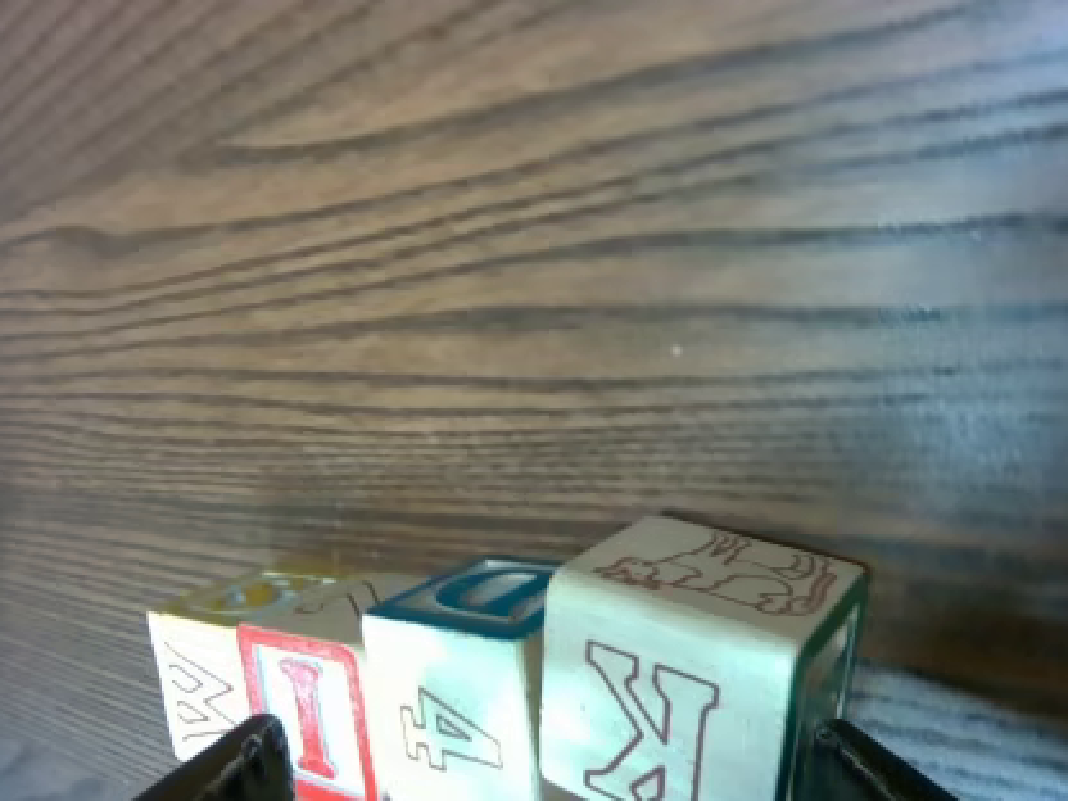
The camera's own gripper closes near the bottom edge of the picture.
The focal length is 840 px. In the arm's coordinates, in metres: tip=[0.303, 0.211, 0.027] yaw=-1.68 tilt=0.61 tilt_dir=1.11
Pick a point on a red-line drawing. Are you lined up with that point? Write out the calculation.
Red-line drawing: at (774, 578)
Spot straight below the gripper: (577, 731)
Gap right in the picture: about 0.018 m
Gap up in the picture: about 0.018 m
Picture right, in the arm's axes = (cos(yaw), sin(yaw)) = (cos(-1.68), sin(-1.68)) = (-0.109, -0.994)
Picture up, in the arm's axes = (-sin(yaw), cos(yaw)) = (0.994, -0.109)
Move = gap right * picture right + gap up * picture up = 0.018 * (-0.109, -0.994) + 0.018 * (0.994, -0.109) = (0.016, -0.020) m
New position = tip + move = (0.303, 0.211) + (0.016, -0.020) = (0.319, 0.191) m
Distance to move = sqrt(0.016^2 + (-0.020)^2) = 0.026 m
Lined up (within 0.02 m)? 0.026 >= 0.02, so no
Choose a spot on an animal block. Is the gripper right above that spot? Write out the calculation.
Animal block: at (699, 630)
Spot straight below the gripper: (577, 731)
Gap right in the picture: about 0.015 m
Gap up in the picture: about 0.017 m
Picture right, in the arm's axes = (cos(yaw), sin(yaw)) = (cos(-1.68), sin(-1.68)) = (-0.109, -0.994)
Picture up, in the arm's axes = (-sin(yaw), cos(yaw)) = (0.994, -0.109)
Move = gap right * picture right + gap up * picture up = 0.015 * (-0.109, -0.994) + 0.017 * (0.994, -0.109) = (0.015, -0.017) m
New position = tip + move = (0.303, 0.211) + (0.015, -0.017) = (0.318, 0.194) m
Distance to move = sqrt(0.015^2 + (-0.017)^2) = 0.023 m
Lined up (within 0.02 m)? 0.023 >= 0.02, so no
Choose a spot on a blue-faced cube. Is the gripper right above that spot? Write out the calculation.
Blue-faced cube: at (455, 637)
Spot straight below the gripper: (577, 731)
Gap right in the picture: about -0.019 m
Gap up in the picture: about 0.007 m
Picture right, in the arm's axes = (cos(yaw), sin(yaw)) = (cos(-1.68), sin(-1.68)) = (-0.109, -0.994)
Picture up, in the arm's axes = (-sin(yaw), cos(yaw)) = (0.994, -0.109)
Move = gap right * picture right + gap up * picture up = -0.019 * (-0.109, -0.994) + 0.007 * (0.994, -0.109) = (0.009, 0.018) m
New position = tip + move = (0.303, 0.211) + (0.009, 0.018) = (0.312, 0.229) m
Distance to move = sqrt(0.009^2 + 0.018^2) = 0.02012 m
Lined up (within 0.02 m)? 0.02012 >= 0.02, so no
